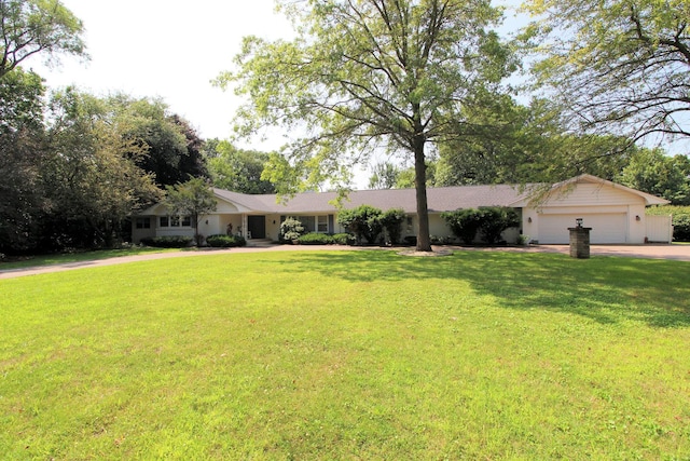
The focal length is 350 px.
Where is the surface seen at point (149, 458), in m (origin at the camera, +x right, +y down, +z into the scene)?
(-1.40, 1.62, 2.48)

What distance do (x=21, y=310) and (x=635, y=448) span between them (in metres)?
8.88

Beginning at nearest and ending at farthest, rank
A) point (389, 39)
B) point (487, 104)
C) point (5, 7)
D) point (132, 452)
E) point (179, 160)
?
point (132, 452), point (487, 104), point (389, 39), point (5, 7), point (179, 160)

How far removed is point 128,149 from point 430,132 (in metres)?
20.0

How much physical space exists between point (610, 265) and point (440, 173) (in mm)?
28752

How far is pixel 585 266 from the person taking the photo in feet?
38.0

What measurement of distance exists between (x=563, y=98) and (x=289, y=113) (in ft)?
32.9

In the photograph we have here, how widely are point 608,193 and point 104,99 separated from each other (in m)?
39.8

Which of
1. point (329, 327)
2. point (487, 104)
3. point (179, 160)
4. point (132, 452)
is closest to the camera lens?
point (132, 452)

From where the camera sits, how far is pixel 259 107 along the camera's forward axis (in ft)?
47.2

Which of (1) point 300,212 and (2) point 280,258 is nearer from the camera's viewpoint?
(2) point 280,258

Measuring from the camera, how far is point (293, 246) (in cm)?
2319

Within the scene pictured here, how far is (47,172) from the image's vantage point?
1998 centimetres

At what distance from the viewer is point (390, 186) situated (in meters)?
54.5

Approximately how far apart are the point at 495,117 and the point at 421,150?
353 centimetres

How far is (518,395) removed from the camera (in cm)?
324

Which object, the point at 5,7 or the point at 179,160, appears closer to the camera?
the point at 5,7

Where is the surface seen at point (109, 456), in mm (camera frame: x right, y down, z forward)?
(-1697, 1623, 2506)

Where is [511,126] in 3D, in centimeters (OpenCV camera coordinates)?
(651, -405, 1360)

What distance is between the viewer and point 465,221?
69.9ft

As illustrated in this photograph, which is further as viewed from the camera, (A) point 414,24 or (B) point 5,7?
(B) point 5,7

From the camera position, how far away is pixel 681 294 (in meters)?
7.46

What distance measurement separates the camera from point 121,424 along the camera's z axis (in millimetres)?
2857
